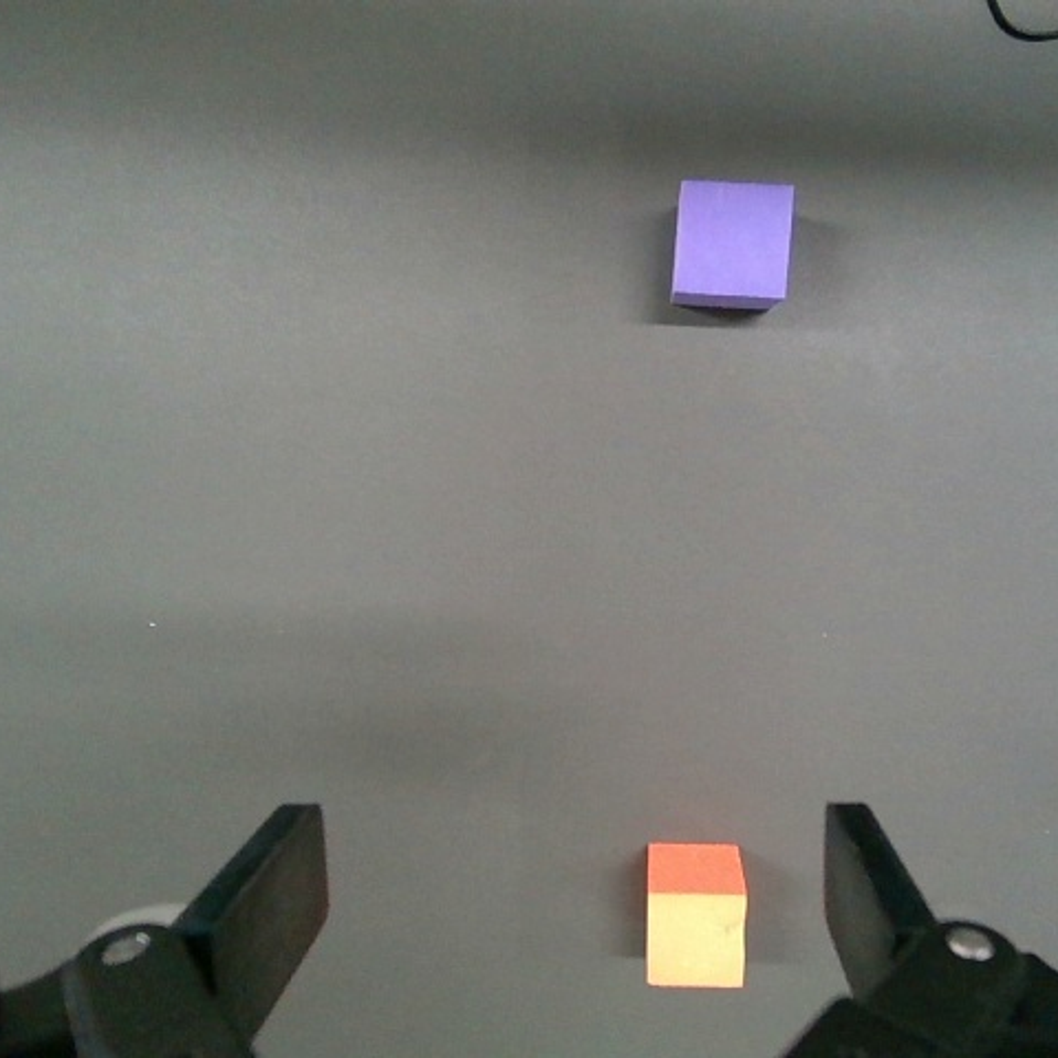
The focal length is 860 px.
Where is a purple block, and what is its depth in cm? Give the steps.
Pixel: (732, 225)
Endpoints: (728, 306), (737, 183)
Size in the image = sqrt((737 - 728)^2 + (306 - 183)^2) = 123 px
True size ≈ 6.5 cm
Distance from the camera = focal length * true size / size in the image = 860 * 6.5 / 123 = 45.4 cm
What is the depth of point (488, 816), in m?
0.579
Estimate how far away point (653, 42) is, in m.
0.504
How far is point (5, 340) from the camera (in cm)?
54.7
